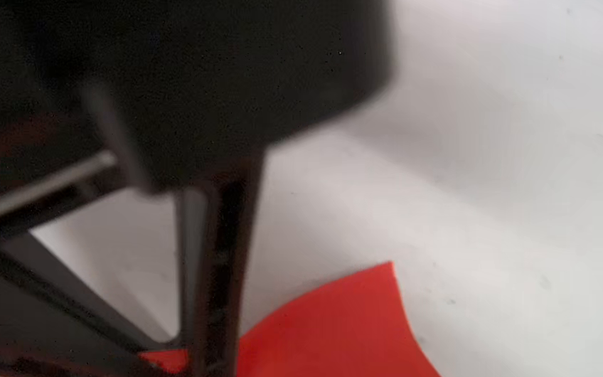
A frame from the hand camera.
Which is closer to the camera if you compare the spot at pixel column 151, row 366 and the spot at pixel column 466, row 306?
the spot at pixel column 151, row 366
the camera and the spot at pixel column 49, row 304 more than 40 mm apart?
yep
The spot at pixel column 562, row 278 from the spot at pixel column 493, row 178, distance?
roughly 42 mm
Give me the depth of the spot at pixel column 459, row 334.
roughly 136 mm
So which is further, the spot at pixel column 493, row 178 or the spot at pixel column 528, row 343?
the spot at pixel column 493, row 178
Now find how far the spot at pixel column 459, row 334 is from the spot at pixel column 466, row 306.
roughly 10 mm
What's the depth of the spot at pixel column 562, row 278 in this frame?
roughly 158 mm
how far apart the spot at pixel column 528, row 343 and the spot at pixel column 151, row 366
roughly 106 mm
